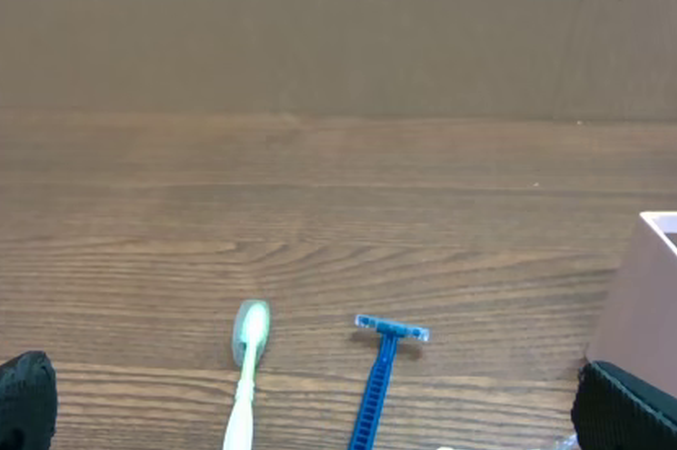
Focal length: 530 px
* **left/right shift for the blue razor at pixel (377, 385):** 1.2 inches right
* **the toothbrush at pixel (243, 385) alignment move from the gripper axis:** 1.5 inches left, then 5.4 inches down
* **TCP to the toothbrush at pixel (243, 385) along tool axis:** 5.2 inches
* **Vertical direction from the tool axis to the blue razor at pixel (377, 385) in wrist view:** down
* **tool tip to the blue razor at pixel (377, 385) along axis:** 5.5 inches
